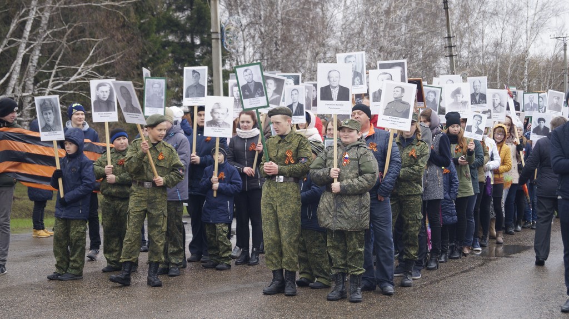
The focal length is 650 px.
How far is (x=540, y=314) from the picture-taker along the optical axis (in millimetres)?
6211

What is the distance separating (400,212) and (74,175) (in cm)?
405

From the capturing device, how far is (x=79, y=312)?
21.0 ft

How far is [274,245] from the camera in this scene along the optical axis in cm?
716

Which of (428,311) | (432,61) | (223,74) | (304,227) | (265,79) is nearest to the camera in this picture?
(428,311)

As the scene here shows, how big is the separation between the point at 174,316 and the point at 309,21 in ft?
86.0

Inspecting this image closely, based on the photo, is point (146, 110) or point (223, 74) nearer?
point (146, 110)

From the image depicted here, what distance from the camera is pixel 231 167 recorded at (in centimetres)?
897

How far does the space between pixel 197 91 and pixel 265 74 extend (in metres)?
1.12

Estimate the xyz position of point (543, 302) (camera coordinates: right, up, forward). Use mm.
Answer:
(2683, -1475, 6727)

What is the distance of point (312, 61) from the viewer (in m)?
31.1

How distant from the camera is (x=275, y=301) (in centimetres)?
677

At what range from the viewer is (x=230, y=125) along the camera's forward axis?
8969 mm

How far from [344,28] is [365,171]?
1043 inches

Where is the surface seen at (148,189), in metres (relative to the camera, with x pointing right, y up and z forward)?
(-1.62, -0.36, 7.73)

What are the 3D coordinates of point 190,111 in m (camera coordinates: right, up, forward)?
(-1.69, 0.86, 11.71)

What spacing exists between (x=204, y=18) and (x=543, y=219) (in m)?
21.6

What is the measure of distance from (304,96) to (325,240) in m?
2.84

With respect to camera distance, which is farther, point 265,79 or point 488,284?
point 265,79

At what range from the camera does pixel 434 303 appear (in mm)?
6656

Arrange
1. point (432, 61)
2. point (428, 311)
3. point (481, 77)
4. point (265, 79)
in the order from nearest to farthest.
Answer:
point (428, 311)
point (265, 79)
point (481, 77)
point (432, 61)

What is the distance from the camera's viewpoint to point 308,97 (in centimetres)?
1086
